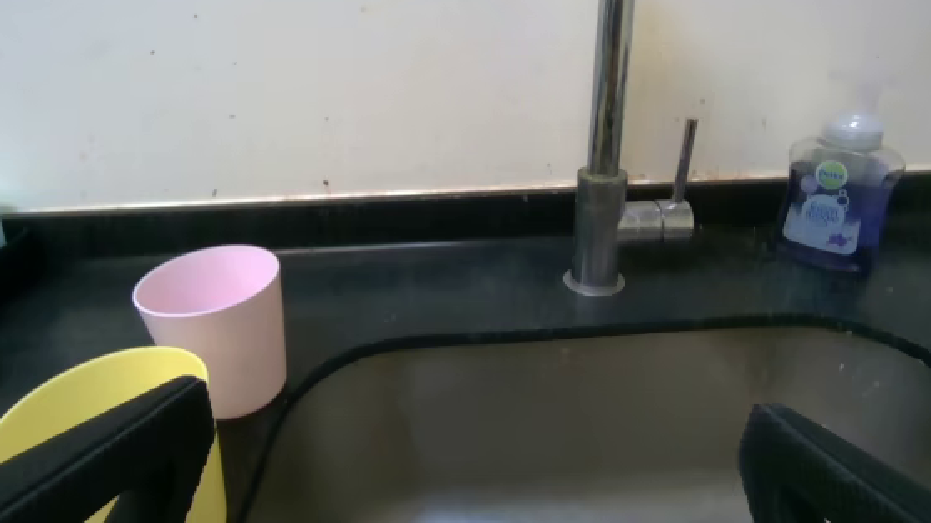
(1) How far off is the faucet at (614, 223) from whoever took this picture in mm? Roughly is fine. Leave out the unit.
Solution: 401
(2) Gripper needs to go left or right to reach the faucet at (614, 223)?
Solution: right
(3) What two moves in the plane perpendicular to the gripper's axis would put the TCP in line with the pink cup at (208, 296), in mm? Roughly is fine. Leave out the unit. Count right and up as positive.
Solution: [-167, -119]
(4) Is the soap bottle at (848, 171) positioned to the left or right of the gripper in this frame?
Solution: right
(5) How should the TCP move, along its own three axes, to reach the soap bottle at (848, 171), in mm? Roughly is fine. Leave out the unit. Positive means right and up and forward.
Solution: [283, -85, 329]
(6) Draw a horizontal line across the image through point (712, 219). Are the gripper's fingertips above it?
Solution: no
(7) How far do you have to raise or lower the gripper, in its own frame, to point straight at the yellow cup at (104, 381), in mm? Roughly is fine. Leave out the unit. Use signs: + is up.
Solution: -102
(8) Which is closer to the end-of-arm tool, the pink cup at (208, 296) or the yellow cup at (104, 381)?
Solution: yellow cup
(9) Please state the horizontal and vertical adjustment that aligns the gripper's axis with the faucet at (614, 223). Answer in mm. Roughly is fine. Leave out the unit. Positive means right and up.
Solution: [96, -111]
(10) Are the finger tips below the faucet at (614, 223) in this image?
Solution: yes
